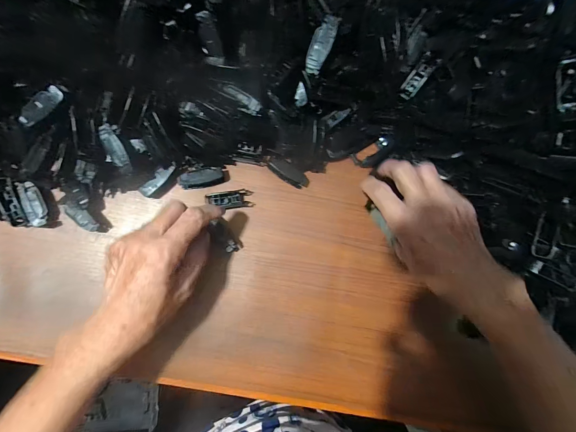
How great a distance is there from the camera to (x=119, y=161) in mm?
272

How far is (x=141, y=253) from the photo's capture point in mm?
220

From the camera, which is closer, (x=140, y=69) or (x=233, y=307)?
(x=140, y=69)

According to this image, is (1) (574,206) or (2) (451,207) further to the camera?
(1) (574,206)

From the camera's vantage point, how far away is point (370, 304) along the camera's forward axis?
0.33m

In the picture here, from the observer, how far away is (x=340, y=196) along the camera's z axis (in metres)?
0.34

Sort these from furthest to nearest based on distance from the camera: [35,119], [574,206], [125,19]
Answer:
[574,206]
[35,119]
[125,19]

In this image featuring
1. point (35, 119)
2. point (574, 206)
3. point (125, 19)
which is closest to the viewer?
point (125, 19)

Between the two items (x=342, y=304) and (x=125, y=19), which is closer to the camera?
(x=125, y=19)

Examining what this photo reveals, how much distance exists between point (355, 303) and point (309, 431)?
167 mm

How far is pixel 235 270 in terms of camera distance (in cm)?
31.6

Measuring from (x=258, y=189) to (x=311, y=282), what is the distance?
0.12m

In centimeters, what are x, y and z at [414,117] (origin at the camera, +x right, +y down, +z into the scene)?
(14.7, -11.4, 32.5)

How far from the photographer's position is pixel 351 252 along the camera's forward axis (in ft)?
1.06

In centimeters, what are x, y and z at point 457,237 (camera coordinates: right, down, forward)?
(14.6, 1.8, 24.1)

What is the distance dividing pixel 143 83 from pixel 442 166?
329 mm

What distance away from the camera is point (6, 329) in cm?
29.2

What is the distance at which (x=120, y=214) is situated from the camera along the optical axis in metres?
0.31

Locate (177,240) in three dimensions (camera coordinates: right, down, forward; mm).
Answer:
(-90, 20, 227)

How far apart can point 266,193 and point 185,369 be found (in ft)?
0.69

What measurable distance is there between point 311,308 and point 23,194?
32.8 cm

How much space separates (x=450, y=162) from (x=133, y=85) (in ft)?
1.12

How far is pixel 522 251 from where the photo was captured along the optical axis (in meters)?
0.31
